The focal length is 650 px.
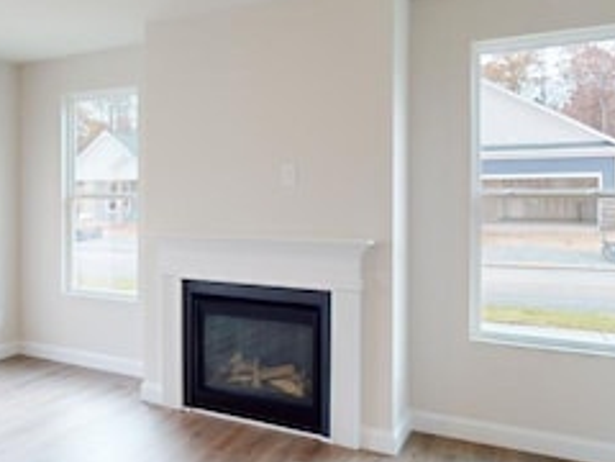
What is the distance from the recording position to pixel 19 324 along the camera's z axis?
5865 mm

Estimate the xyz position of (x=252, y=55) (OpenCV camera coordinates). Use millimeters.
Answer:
(-395, -1150, 4336)

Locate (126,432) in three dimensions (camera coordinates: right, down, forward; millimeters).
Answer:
(-1172, 1292, 4021)

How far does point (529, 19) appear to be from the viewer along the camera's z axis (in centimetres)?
414

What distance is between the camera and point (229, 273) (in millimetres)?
4393

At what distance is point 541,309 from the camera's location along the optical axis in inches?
166

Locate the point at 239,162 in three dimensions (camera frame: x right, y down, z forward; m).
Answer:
(-0.49, -0.45, 4.39)

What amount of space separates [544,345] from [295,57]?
2285 mm

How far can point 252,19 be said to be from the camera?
4335mm

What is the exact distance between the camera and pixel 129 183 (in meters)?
5.46

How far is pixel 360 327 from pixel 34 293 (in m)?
3.37

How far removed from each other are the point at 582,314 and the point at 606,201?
0.66m

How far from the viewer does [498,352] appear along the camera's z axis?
4.23m

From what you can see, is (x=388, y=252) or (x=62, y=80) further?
(x=62, y=80)

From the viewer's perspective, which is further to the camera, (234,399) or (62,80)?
(62,80)

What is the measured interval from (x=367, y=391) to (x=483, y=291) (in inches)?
37.4

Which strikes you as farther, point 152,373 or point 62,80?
point 62,80

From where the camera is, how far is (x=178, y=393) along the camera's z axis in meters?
4.59

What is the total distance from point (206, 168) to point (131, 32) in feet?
4.36

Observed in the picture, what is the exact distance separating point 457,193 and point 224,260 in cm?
153

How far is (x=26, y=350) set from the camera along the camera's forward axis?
5.84m
